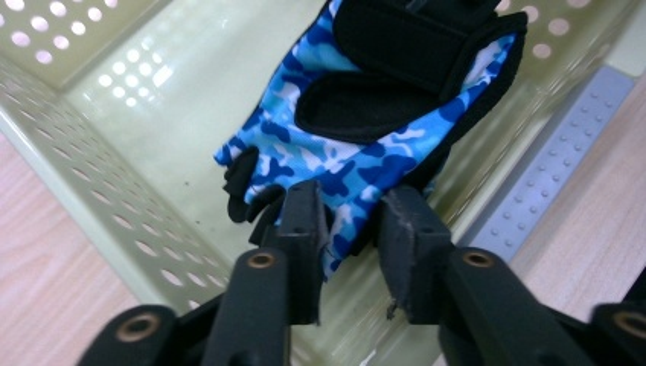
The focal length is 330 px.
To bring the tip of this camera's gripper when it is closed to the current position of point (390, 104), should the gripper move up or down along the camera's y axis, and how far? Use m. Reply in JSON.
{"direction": "up", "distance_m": 0.037}

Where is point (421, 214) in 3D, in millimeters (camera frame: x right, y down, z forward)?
(24, 8, 81)

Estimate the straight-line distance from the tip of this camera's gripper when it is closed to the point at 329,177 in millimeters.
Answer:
19

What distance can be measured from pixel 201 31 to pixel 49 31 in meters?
0.094

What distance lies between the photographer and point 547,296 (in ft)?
0.510

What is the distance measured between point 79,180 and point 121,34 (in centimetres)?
16.4

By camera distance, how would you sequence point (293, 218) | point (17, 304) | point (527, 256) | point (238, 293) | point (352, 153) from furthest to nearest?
point (17, 304) > point (527, 256) > point (352, 153) > point (293, 218) > point (238, 293)

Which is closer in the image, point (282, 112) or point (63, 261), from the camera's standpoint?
point (282, 112)

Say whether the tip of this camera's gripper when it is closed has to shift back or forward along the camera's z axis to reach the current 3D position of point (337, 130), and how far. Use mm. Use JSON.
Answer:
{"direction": "forward", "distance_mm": 20}

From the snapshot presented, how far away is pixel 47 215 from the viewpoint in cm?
21.7

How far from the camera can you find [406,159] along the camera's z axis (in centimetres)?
10.6

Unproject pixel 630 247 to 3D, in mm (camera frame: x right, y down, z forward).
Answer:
(147, 31, 158)

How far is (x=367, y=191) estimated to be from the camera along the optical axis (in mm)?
102

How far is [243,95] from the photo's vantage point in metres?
0.221

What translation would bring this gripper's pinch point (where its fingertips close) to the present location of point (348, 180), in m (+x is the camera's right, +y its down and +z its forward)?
(-0.001, -0.008, 0.004)

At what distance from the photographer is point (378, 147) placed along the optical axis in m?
0.116

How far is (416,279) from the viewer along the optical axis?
0.073m

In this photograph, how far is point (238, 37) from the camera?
0.790 ft

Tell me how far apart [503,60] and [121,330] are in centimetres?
13.1

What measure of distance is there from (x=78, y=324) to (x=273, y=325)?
0.203 m

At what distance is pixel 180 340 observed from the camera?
0.062 meters

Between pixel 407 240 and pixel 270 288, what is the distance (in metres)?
0.033

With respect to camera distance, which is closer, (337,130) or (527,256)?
(337,130)

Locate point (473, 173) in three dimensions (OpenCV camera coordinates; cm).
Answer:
(8.2, -0.6, 18.1)

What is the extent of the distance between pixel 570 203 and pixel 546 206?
10.3cm

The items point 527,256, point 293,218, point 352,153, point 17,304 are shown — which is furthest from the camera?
point 17,304
